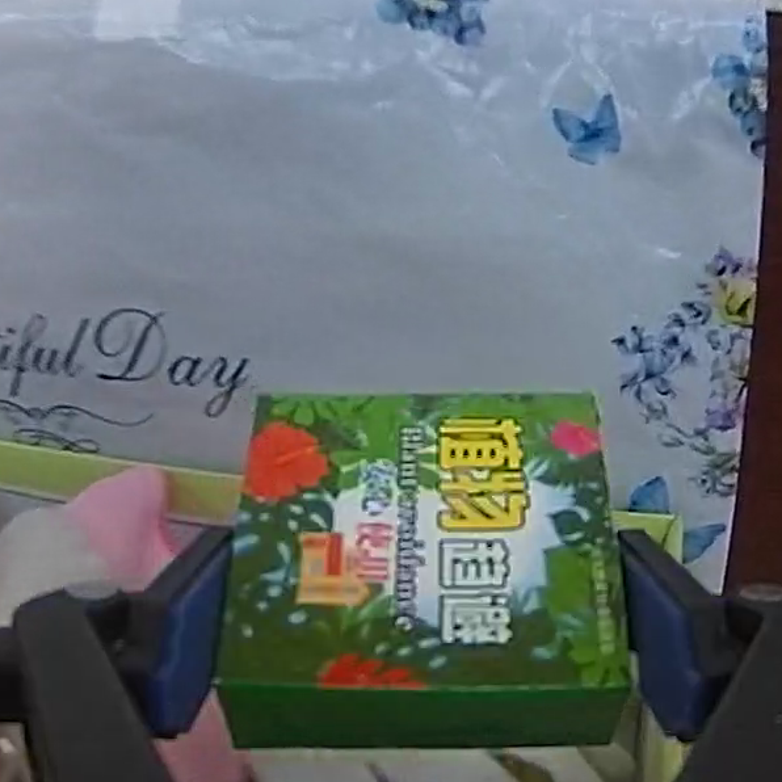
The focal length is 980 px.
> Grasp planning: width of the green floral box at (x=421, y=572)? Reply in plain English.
It's about 5.2 centimeters across.
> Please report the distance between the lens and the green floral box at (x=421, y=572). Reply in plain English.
The green floral box at (x=421, y=572) sits about 12.7 centimeters away.
